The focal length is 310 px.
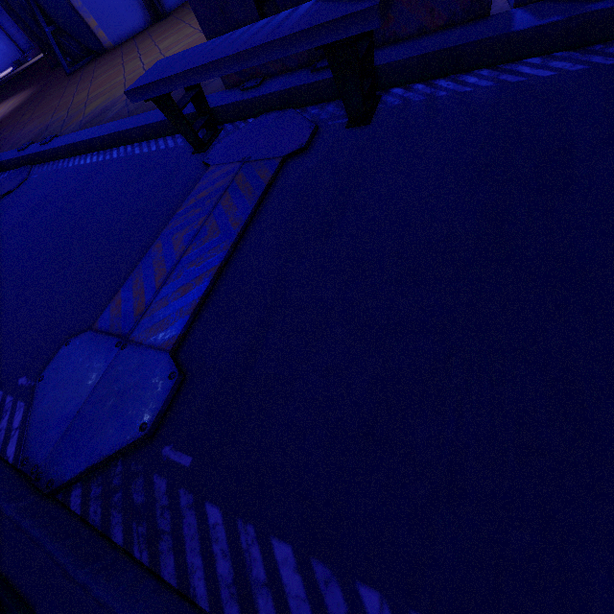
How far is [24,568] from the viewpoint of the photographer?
1.11 meters

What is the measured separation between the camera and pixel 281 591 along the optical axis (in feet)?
3.10

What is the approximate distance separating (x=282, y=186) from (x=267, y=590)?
2.14 metres

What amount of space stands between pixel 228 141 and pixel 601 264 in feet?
9.40

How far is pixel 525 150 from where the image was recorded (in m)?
1.60

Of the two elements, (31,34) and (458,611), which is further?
(31,34)

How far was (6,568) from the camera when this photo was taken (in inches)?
44.7

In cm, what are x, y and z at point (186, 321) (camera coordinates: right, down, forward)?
(-67, 8, 171)

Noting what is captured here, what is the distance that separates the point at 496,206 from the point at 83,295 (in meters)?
2.73

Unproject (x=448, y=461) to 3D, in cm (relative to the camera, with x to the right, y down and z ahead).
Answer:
(45, 50, 98)

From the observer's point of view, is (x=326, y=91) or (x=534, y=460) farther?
(x=326, y=91)

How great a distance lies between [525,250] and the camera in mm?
1290

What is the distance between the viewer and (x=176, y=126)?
2844 mm

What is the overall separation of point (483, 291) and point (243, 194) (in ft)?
5.70

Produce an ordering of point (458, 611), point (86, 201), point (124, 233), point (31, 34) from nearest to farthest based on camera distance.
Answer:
point (458, 611) → point (124, 233) → point (86, 201) → point (31, 34)

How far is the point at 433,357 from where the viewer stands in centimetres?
118

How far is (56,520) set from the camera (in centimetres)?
127

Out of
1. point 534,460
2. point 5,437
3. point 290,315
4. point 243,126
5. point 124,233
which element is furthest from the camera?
point 243,126

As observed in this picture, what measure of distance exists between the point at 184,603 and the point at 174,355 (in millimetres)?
1003

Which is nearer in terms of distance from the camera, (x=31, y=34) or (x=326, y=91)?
(x=326, y=91)

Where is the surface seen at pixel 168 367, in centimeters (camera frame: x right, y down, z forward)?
(-71, 31, 157)

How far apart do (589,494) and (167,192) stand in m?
3.22

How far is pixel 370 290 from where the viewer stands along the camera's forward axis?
145 centimetres
